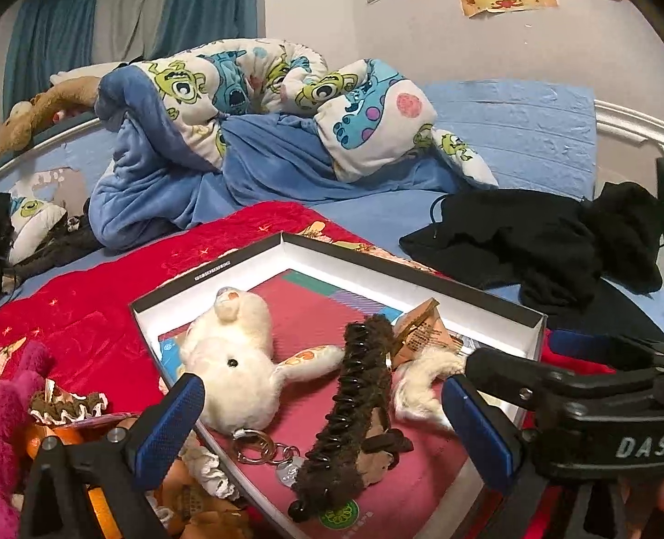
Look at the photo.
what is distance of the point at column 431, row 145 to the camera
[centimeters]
80.4 cm or so.
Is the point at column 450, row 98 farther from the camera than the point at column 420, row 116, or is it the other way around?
Looks like the point at column 450, row 98.
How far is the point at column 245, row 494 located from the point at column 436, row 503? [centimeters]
Estimated: 9.2 cm.
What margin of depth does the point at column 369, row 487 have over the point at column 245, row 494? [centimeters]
Close to 2.5 cm.
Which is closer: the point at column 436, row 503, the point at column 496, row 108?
Closer: the point at column 436, row 503
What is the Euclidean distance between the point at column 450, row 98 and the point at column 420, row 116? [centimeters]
Approximately 26.3 cm.
